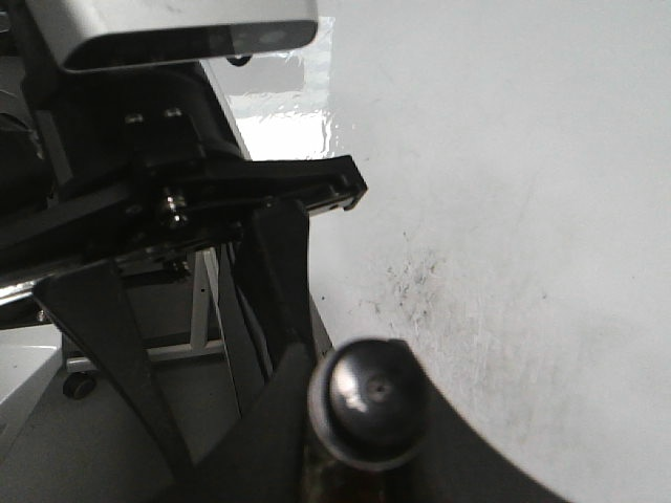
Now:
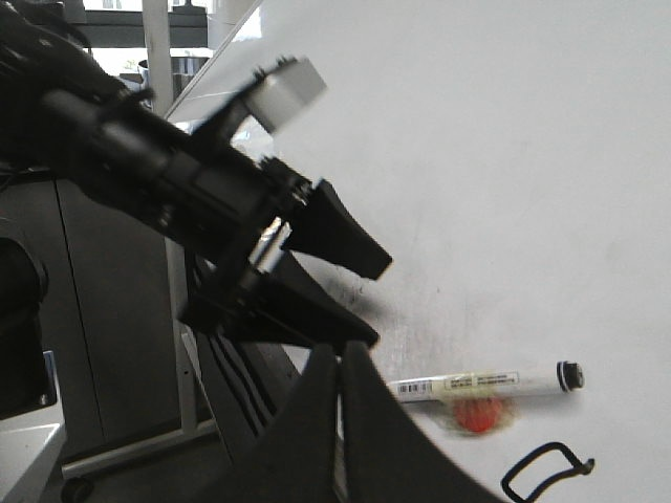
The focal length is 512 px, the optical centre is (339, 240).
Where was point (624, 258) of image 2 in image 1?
out of view
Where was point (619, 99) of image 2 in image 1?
out of view
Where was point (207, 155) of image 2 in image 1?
moved
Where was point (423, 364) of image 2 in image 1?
[507, 389]
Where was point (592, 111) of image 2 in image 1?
out of view
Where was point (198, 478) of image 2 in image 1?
[200, 394]
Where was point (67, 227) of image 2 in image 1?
hidden
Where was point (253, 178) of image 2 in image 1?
moved
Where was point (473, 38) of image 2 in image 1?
out of view
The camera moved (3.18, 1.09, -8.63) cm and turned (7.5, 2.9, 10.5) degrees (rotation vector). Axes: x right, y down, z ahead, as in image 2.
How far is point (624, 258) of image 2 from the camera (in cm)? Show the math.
Match in image 1: out of view, so can't triangulate
Depth: about 28.4 cm
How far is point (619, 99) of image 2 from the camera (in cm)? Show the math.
Match in image 1: out of view, so can't triangulate
Depth: about 32.9 cm
